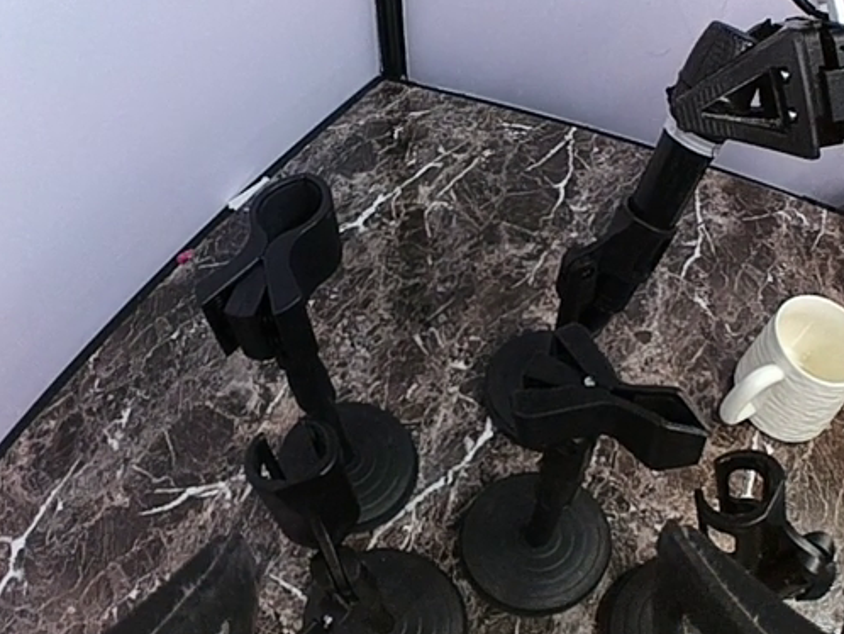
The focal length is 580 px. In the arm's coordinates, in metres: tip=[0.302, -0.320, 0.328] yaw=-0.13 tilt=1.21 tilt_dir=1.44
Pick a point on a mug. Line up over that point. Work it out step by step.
Mug: pixel (770, 392)
Going straight down, the gripper lands: below the image
Offset right in the image ≈ 0.250 m
Offset up in the image ≈ 0.180 m
Image right, in the arm's axes = (cos(yaw), sin(yaw)) = (cos(-0.13), sin(-0.13)) = (0.992, -0.130)
Image up, in the arm's axes = (-sin(yaw), cos(yaw)) = (0.130, 0.992)
Move = offset right · image right + offset up · image up = 0.250 · (0.992, -0.130) + 0.180 · (0.130, 0.992) = (0.271, 0.146) m
New position = tip + move = (0.302, -0.320) + (0.271, 0.146) = (0.573, -0.174) m
Length of the move = √(0.271² + 0.146²) = 0.308 m
Lined up already (within 0.02 m)? 0.308 ≥ 0.02, so no
